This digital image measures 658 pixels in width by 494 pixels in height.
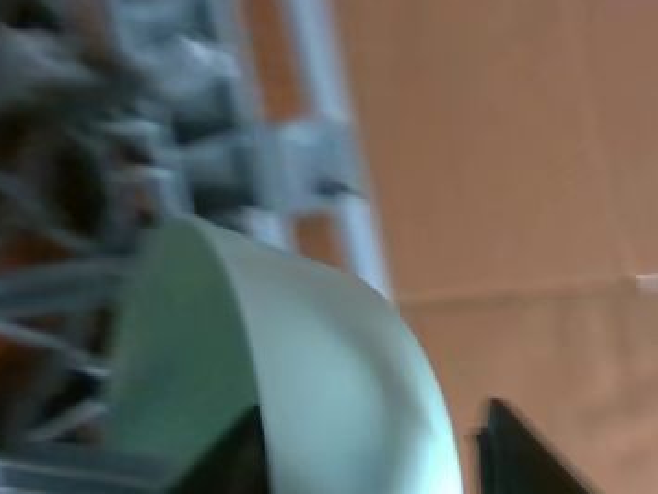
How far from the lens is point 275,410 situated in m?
0.086

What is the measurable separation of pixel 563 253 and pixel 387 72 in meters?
0.152

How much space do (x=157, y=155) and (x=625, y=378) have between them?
280 mm

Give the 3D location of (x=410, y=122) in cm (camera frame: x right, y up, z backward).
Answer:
(5.1, 7.7, -36.7)

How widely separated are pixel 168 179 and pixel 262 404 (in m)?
0.196

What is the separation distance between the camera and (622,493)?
0.346m

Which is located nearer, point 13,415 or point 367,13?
point 13,415

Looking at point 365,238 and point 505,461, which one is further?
point 365,238

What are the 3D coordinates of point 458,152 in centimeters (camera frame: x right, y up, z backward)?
(7.9, 5.8, -35.7)

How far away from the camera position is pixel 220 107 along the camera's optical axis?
0.248 m

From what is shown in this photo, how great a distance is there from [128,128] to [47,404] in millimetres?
112

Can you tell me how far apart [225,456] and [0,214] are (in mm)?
164

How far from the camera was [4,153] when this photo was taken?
0.207m

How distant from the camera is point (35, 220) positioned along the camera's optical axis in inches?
8.35

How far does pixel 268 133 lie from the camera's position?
0.239 metres

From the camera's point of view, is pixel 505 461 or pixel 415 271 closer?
pixel 505 461

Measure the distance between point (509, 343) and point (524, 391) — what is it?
1.24 inches

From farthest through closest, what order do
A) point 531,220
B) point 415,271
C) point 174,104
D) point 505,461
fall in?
point 415,271
point 531,220
point 174,104
point 505,461

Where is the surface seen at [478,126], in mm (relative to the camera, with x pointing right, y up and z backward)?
(89, 71, -348)

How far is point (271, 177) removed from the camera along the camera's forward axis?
244 mm

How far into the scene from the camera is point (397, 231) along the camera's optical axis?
38.7 cm

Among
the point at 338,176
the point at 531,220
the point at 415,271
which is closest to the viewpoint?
the point at 338,176

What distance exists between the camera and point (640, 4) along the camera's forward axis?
0.293 m
